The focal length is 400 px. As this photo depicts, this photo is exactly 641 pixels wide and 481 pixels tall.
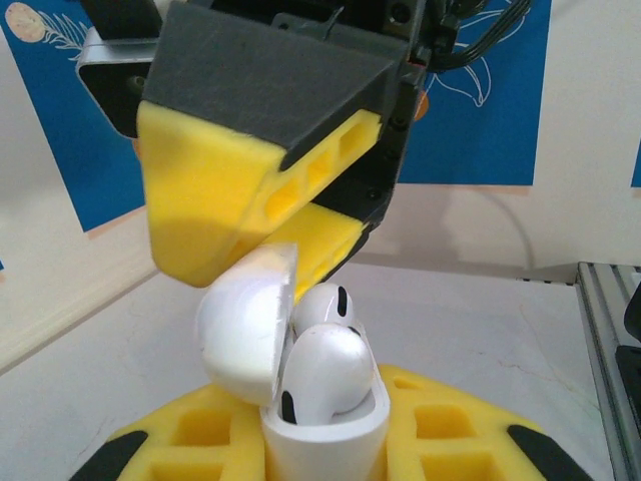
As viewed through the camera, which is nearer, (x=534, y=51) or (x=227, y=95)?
(x=227, y=95)

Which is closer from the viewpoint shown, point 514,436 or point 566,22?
point 514,436

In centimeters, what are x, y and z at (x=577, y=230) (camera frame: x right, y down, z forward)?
(39.8, -1.4, 60.7)

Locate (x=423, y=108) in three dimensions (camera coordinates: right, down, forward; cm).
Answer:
(16.3, -20.9, 62.7)

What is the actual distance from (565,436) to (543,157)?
395 mm

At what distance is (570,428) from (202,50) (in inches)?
17.09

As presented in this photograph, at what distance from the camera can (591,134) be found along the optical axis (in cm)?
54.7

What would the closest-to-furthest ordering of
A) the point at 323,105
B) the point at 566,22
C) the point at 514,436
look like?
the point at 514,436 → the point at 323,105 → the point at 566,22

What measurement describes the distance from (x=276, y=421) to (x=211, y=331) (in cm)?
1.7

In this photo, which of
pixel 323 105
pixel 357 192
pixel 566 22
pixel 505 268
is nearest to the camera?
pixel 323 105

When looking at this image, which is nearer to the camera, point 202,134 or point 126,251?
point 202,134

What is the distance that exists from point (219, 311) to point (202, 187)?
31mm

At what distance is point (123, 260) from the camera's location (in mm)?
721

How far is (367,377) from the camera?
2.47 inches

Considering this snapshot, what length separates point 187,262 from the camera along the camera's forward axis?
90mm

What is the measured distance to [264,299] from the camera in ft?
0.214

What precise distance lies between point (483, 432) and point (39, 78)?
0.725m

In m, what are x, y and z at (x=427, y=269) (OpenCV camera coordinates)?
(0.192, 0.053, 0.714)

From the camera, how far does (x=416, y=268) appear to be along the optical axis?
71.8cm

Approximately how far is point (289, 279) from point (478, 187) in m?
0.632

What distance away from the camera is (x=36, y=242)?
582mm

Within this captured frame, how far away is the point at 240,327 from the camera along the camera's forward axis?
6.1 centimetres

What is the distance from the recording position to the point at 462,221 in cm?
67.6
